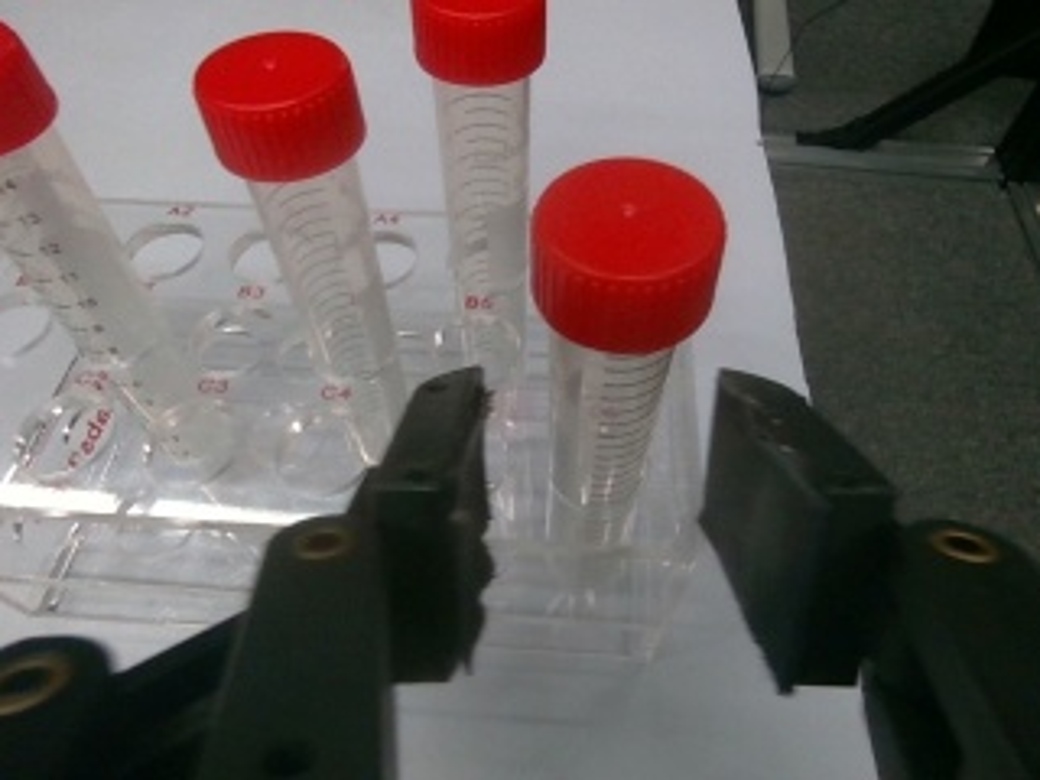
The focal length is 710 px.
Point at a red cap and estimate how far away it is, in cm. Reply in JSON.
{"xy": [628, 232], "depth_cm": 7.4}
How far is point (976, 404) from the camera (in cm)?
94.5
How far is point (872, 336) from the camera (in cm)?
101.4
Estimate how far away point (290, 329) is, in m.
0.144
